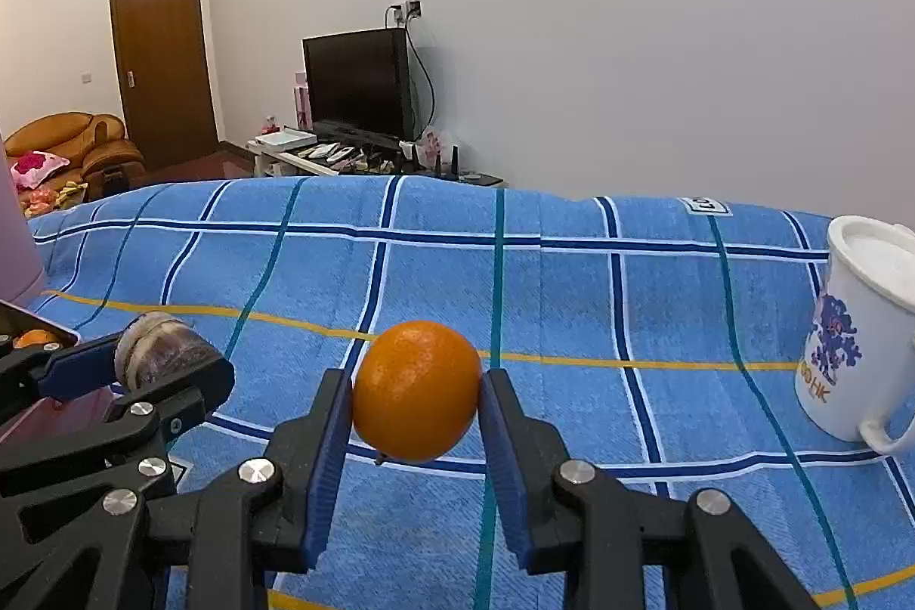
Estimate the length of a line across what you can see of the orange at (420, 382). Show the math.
True span ~ 3.8 cm
Edges: (385, 454), (448, 328)
Span in the image = sqrt((448 - 385)**2 + (454 - 328)**2) = 141 px
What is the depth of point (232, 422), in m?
0.215
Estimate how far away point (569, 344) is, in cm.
25.5
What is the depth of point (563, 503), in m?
0.072
